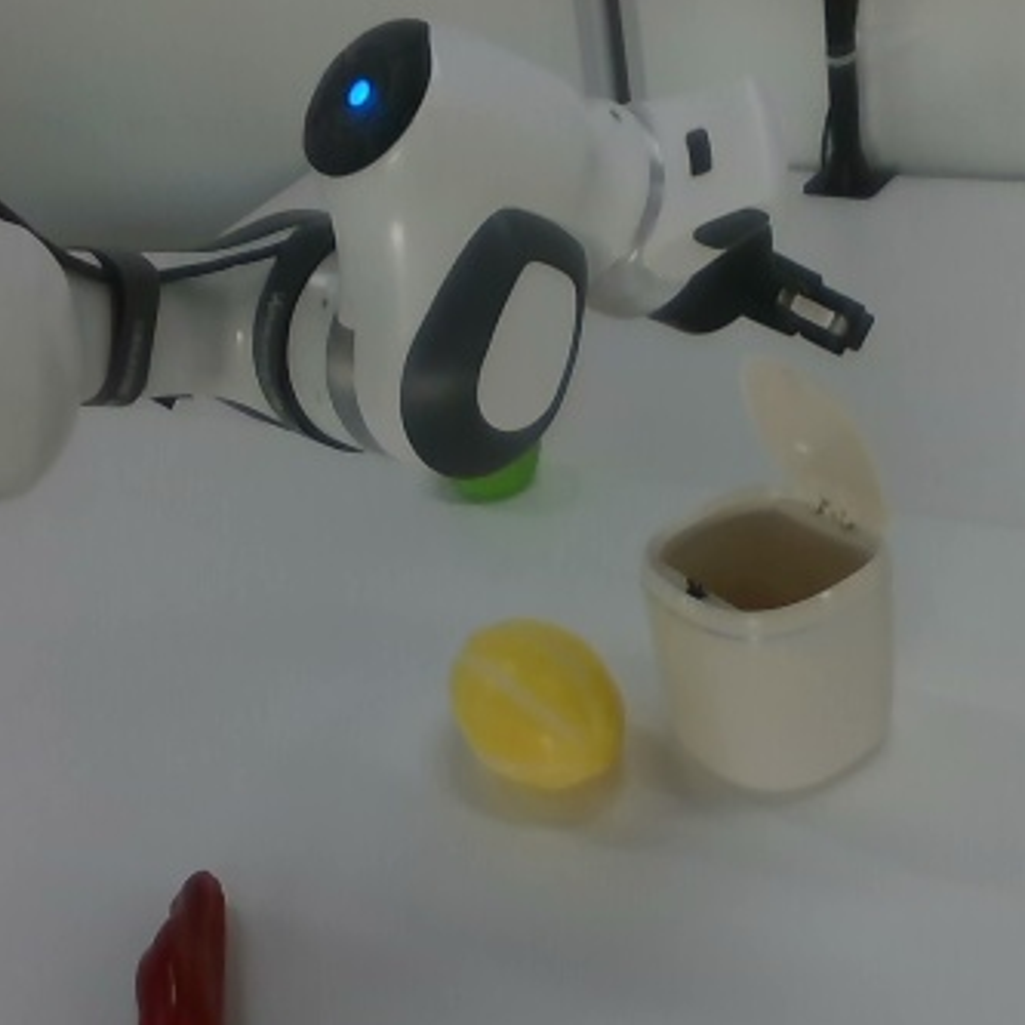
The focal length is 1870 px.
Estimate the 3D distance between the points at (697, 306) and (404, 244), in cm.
18.3
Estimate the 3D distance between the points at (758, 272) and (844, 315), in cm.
5.0
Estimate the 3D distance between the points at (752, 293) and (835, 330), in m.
0.05
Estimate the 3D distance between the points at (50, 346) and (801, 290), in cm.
40.2
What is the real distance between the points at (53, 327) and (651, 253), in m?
0.29
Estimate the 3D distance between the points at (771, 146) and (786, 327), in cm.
15.4
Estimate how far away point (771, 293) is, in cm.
88.8
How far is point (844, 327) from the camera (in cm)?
89.8
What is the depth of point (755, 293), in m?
0.88
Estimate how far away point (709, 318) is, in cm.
88.3
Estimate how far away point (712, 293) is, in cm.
86.6
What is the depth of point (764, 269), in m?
0.88
